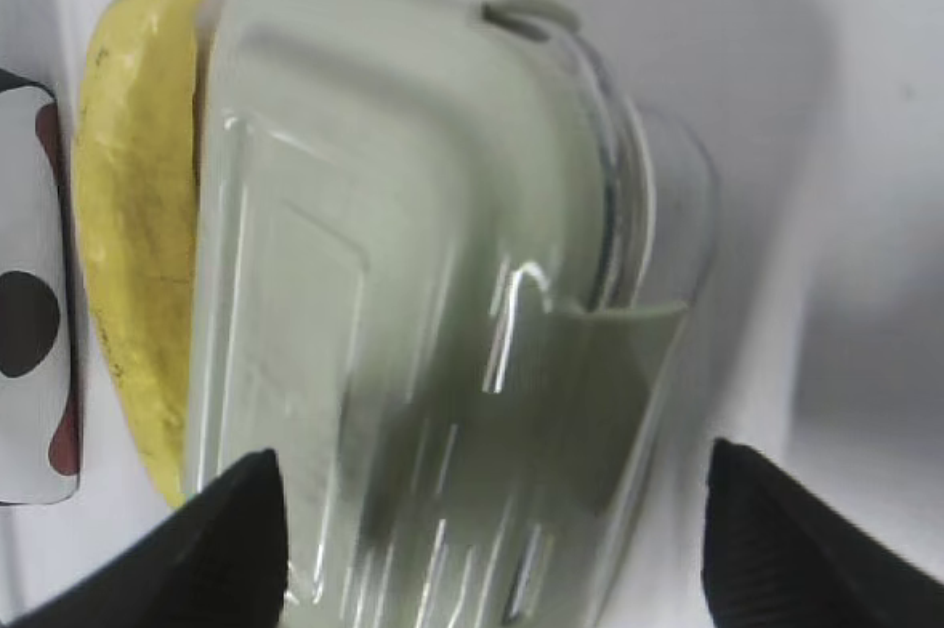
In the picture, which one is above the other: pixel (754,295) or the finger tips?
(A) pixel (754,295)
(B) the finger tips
(A) pixel (754,295)
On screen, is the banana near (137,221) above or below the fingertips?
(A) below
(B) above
(B) above
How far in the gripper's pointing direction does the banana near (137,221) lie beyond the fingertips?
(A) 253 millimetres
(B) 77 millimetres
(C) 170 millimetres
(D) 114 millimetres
(C) 170 millimetres
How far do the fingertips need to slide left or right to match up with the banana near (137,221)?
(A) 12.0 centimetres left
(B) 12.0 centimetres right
(A) 12.0 centimetres left
